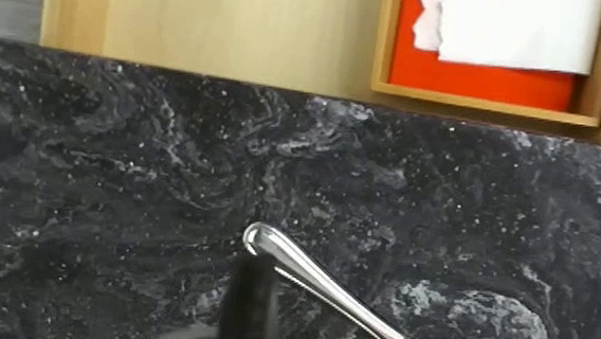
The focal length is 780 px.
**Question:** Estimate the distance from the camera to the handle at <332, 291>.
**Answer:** Roughly 42.8 centimeters.

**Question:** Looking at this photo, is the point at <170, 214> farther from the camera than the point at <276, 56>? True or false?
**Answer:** false

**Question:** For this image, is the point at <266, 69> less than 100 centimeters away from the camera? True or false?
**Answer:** true

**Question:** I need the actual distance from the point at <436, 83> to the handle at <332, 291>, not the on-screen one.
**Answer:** It comes to 19.7 centimeters.

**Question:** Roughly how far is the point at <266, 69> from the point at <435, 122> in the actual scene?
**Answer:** Best guess: 19.5 centimeters.

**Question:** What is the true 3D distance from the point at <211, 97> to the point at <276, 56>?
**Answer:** My estimate is 15.7 centimeters.

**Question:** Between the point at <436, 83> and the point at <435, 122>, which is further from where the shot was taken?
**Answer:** The point at <436, 83> is farther.

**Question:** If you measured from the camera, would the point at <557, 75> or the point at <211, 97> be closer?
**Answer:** the point at <211, 97>

